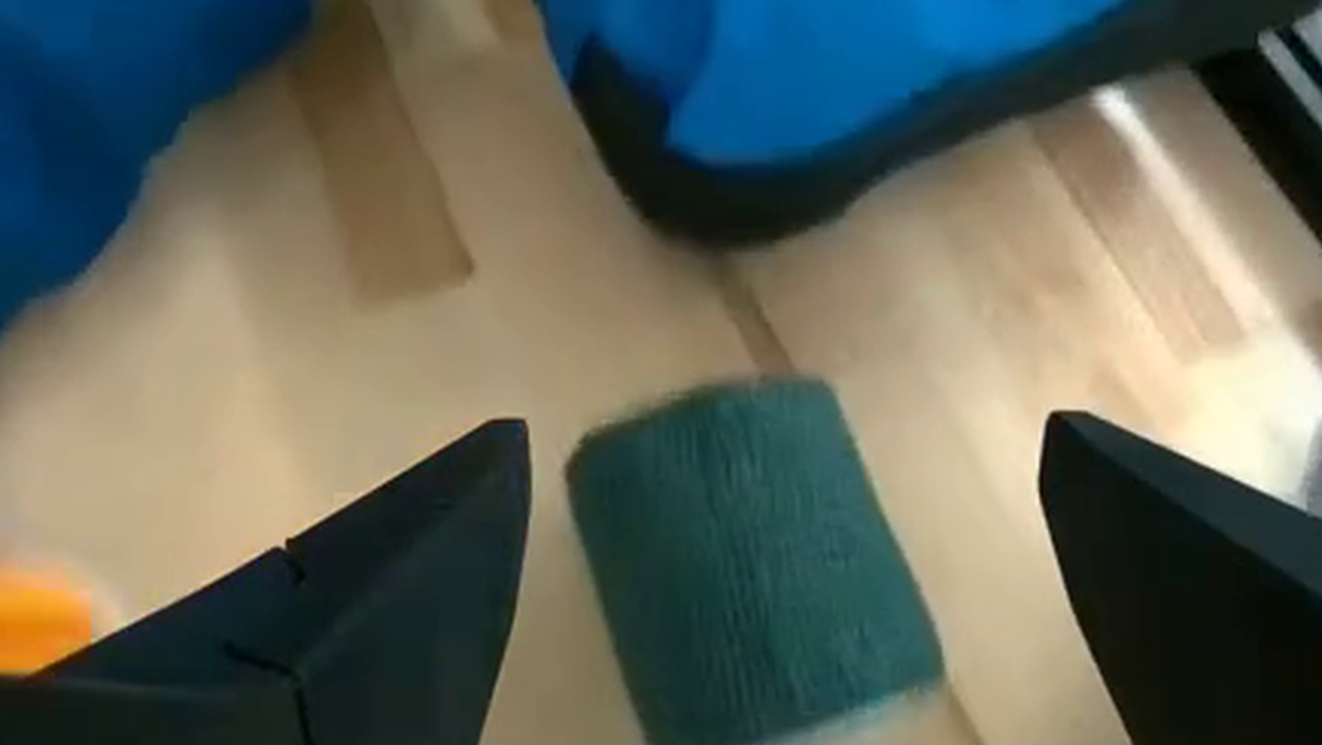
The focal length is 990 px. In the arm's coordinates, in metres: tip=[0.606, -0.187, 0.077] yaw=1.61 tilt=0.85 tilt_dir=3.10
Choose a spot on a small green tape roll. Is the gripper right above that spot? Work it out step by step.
Small green tape roll: pixel (758, 570)
Going straight down, the gripper lands at: (770, 557)
Error right in the picture ≈ -0.001 m
Error up in the picture ≈ -0.001 m
Picture right, in the arm's axes = (cos(yaw), sin(yaw)) = (cos(1.61), sin(1.61)) = (-0.039, 0.999)
Picture up, in the arm's axes = (-sin(yaw), cos(yaw)) = (-0.999, -0.039)
Move = error right × picture right + error up × picture up = -0.001 × (-0.039, 0.999) + (-0.001) × (-0.999, -0.039) = (0.001, -0.001) m
Goal = tip + move = (0.606, -0.187) + (0.001, -0.001) = (0.607, -0.188) m
Distance to move = √(0.001² + (-0.001)²) = 0.001 m
Lined up (within 0.02 m)? 0.001 < 0.02, so yes
